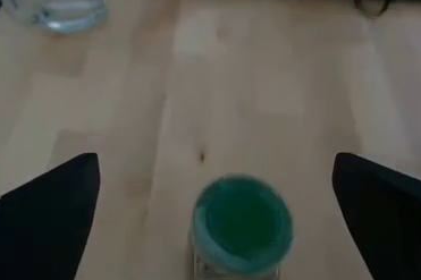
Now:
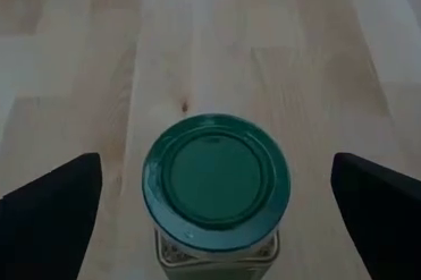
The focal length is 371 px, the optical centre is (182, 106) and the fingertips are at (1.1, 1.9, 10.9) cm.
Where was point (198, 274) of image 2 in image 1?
out of view
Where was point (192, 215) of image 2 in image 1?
[221, 241]
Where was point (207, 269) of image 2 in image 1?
out of view
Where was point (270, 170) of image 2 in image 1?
[279, 215]
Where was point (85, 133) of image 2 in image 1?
[119, 170]
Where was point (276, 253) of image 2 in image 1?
out of view
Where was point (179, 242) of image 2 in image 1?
[211, 260]
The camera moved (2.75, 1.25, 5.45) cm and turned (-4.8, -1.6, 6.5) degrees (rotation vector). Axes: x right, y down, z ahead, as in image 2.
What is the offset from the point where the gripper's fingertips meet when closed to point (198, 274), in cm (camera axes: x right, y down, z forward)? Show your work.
In image 1: out of view, so can't triangulate
Depth ≈ 13.6 cm
Right of the camera = (x - centre x) · depth / focal length = (198 - 182) · 13.6 / 371 = 0.6 cm
Down from the camera = (y - centre y) · depth / focal length = (274 - 106) · 13.6 / 371 = 6.2 cm
Offset = (right, down, depth) - fingertips = (0.6, 6.2, 13.6) - (1.1, 1.9, 10.9) = (-0.5, 4.3, 2.7) cm
Would closing now pinch that exact spot? no
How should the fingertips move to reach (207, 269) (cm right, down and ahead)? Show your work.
In image 1: out of view, so can't triangulate
Depth ≈ 12.6 cm
Right of the camera = (x - centre x) · depth / focal length = (207 - 182) · 12.6 / 371 = 0.8 cm
Down from the camera = (y - centre y) · depth / focal length = (269 - 106) · 12.6 / 371 = 5.5 cm
Offset = (right, down, depth) - fingertips = (0.8, 5.5, 12.6) - (1.1, 1.9, 10.9) = (-0.3, 3.6, 1.7) cm
Would closing now pinch that exact spot? no
